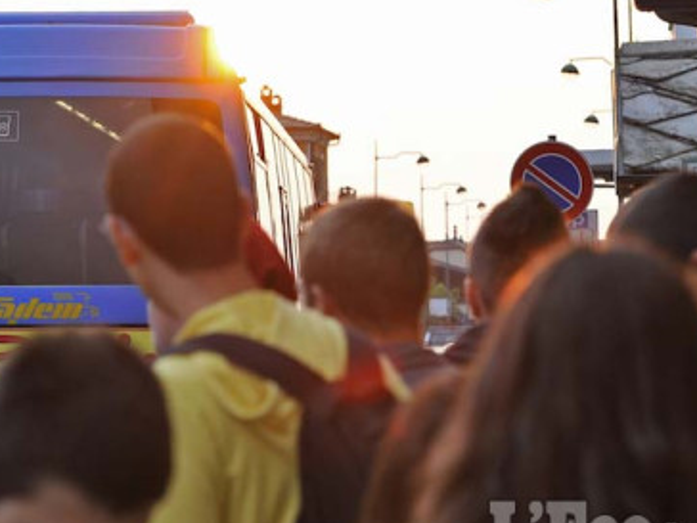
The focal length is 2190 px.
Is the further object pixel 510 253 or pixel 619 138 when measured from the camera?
pixel 619 138

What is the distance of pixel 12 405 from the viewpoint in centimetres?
253

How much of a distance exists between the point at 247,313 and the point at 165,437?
78 centimetres

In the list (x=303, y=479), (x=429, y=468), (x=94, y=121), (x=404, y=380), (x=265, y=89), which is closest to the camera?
(x=429, y=468)

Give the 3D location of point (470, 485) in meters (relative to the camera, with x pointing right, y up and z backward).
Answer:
(0.13, -0.24, -2.33)

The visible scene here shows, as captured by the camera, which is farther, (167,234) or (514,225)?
(514,225)

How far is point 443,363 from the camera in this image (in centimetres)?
446

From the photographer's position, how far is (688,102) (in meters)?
34.6

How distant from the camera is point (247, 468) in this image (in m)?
3.24

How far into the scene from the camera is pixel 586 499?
7.47 feet

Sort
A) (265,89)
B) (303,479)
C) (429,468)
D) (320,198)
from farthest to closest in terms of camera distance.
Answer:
1. (320,198)
2. (265,89)
3. (303,479)
4. (429,468)

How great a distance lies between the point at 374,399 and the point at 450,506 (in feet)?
3.72

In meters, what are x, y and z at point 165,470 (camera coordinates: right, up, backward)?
(-0.22, -0.25, -2.60)

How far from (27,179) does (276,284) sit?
254 inches

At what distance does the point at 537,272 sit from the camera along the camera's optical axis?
7.77ft

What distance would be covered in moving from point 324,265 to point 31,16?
28.1 feet

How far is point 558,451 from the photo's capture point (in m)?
2.27

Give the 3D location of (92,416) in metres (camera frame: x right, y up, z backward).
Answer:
(-0.29, -0.18, -2.52)

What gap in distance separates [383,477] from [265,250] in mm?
2558

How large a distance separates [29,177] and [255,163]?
1.42 meters

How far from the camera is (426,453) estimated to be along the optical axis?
2.57 meters

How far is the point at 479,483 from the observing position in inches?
91.4
